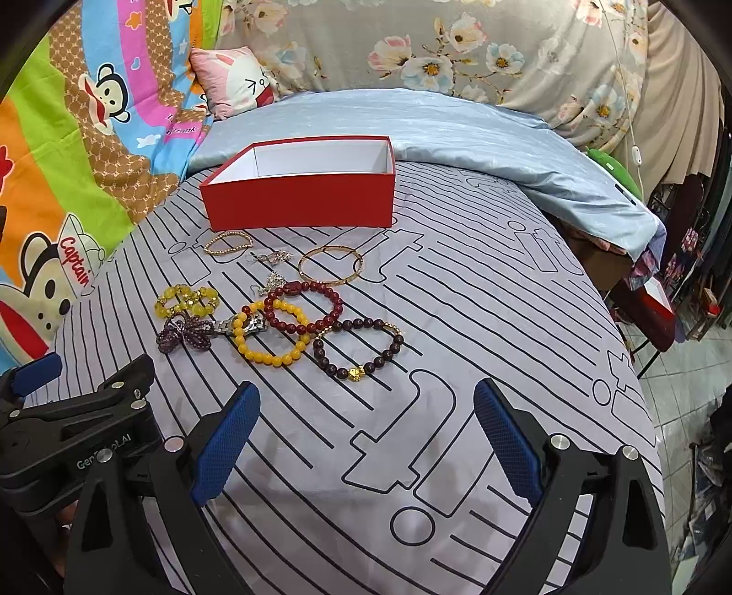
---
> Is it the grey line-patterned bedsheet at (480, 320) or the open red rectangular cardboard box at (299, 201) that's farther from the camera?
open red rectangular cardboard box
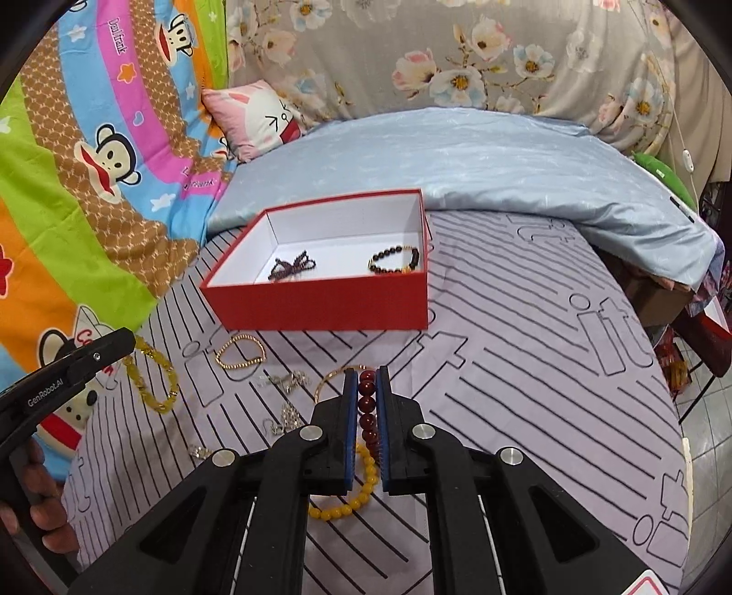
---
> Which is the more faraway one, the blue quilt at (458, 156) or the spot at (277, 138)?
spot at (277, 138)
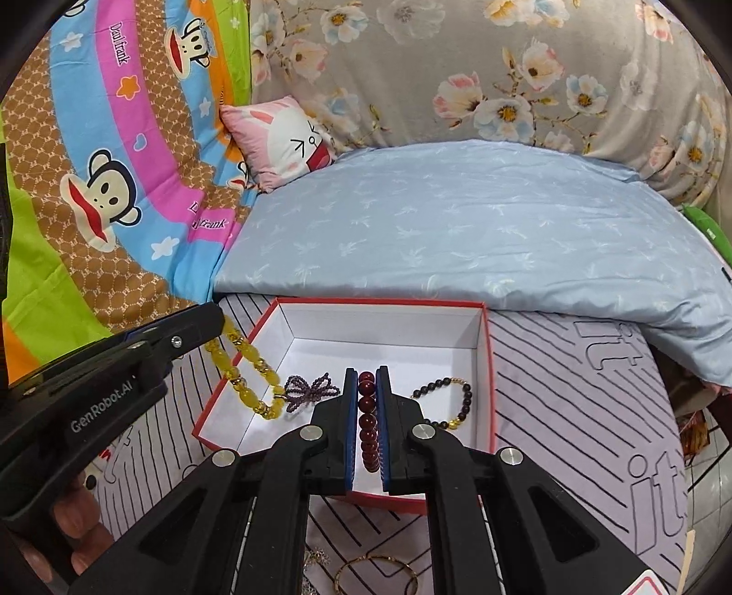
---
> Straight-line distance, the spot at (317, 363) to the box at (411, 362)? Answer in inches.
4.2
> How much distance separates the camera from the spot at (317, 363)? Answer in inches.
12.5
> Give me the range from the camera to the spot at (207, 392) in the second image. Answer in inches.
9.6
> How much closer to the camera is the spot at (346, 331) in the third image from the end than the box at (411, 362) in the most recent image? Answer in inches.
2.9
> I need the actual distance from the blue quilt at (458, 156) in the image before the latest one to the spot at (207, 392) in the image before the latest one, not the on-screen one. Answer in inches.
24.2
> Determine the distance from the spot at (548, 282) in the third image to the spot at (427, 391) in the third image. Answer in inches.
8.2
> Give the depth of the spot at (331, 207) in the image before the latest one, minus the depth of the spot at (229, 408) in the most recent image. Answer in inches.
5.4
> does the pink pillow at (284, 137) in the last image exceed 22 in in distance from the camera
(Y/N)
Y
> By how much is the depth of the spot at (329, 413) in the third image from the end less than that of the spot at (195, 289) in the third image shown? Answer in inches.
10.2
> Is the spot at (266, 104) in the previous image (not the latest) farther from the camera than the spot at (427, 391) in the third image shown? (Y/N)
Y
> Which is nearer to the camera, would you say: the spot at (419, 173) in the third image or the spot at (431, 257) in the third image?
spot at (431, 257) in the third image
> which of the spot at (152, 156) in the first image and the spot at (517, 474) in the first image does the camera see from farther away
spot at (152, 156) in the first image
